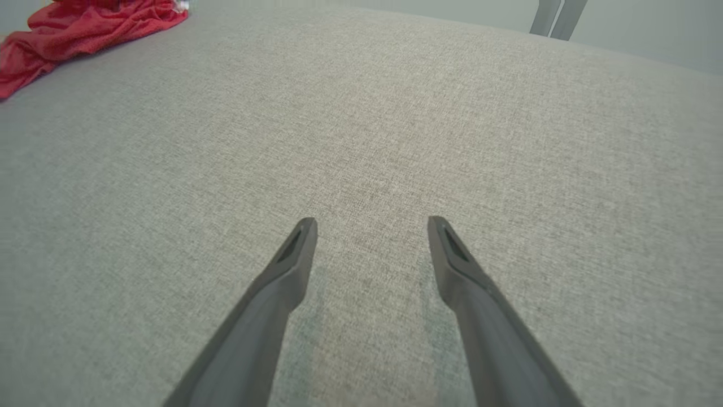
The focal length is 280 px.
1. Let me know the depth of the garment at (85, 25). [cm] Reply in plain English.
The z-distance from the camera to the garment at (85, 25) is 27.5 cm.
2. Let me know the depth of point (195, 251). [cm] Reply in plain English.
The z-distance from the camera to point (195, 251) is 14.0 cm.
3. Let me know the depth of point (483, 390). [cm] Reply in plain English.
The z-distance from the camera to point (483, 390) is 6.4 cm.
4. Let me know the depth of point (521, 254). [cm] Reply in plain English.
The z-distance from the camera to point (521, 254) is 12.4 cm.
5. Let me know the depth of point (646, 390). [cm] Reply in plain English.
The z-distance from the camera to point (646, 390) is 9.2 cm.
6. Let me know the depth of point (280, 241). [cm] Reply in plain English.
The z-distance from the camera to point (280, 241) is 13.8 cm.
